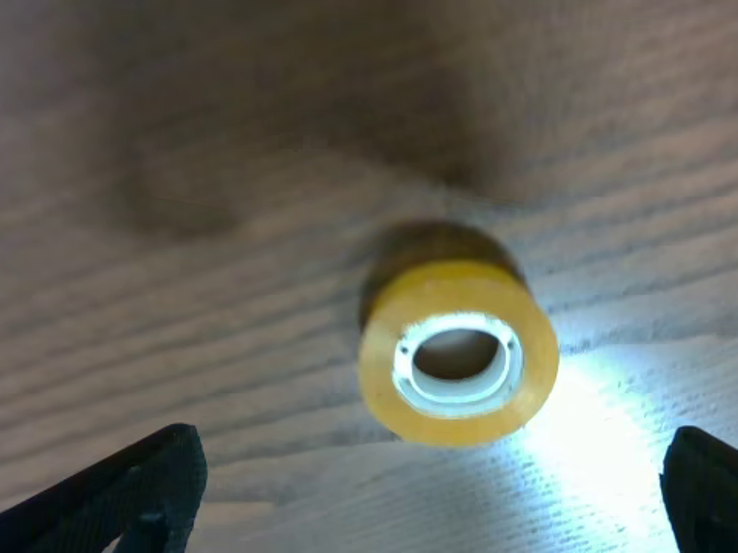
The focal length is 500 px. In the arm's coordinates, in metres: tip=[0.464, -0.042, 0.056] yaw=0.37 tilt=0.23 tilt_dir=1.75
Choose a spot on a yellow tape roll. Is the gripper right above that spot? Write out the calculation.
Yellow tape roll: at (451, 294)
Going straight down, the gripper lands at: (419, 357)
Error right in the image: about 0.009 m
Error up in the image: about 0.019 m
Image right, in the arm's axes = (cos(yaw), sin(yaw)) = (cos(0.37), sin(0.37)) = (0.932, 0.362)
Image up, in the arm's axes = (-sin(yaw), cos(yaw)) = (-0.362, 0.932)
Move = error right * image right + error up * image up = 0.009 * (0.932, 0.362) + 0.019 * (-0.362, 0.932) = (0.002, 0.021) m
Goal = tip + move = (0.464, -0.042) + (0.002, 0.021) = (0.466, -0.021) m
Distance to move = sqrt(0.002^2 + 0.021^2) = 0.021 m
Lined up (within 0.02 m)? 0.021 >= 0.02, so no
